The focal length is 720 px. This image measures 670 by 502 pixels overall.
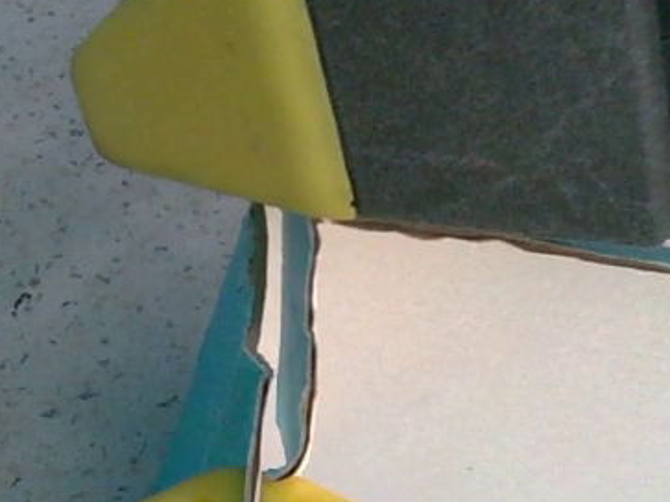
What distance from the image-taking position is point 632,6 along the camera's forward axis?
0.07m

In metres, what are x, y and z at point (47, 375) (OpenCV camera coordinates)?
(-0.082, 0.036, 0.196)

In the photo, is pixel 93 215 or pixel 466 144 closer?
pixel 466 144

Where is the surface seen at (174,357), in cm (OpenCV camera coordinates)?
(-4.9, 3.2, 21.4)

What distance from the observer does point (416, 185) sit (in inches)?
2.90

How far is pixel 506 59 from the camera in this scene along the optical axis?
70 millimetres

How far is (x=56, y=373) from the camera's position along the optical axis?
7.78 inches

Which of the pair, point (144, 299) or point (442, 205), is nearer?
point (442, 205)

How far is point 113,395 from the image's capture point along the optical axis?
7.93 inches

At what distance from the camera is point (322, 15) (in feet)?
0.22

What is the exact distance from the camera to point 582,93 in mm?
72

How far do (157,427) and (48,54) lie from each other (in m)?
0.14

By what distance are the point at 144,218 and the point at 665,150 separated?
0.606 ft

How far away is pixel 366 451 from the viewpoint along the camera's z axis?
194 mm

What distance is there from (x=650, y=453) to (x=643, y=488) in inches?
0.71

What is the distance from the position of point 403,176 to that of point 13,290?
0.17 metres
